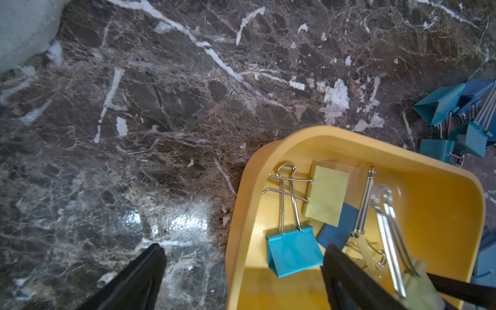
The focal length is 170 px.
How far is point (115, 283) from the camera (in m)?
0.066
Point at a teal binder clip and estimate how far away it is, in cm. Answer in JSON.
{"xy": [295, 251], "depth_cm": 16.5}
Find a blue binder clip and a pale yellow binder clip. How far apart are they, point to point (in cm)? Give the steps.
Blue binder clip: pixel (339, 227), depth ≈ 18.1 cm
Pale yellow binder clip: pixel (326, 194), depth ≈ 17.1 cm
Difference in the image plane ≈ 3.9 cm
Depth difference = 18.1 − 17.1 = 1.0 cm
Distance = √(difference in the image plane² + depth difference²) = √(3.9² + 1.0²) = 4.0 cm
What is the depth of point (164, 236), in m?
0.148
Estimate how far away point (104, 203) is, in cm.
13.4
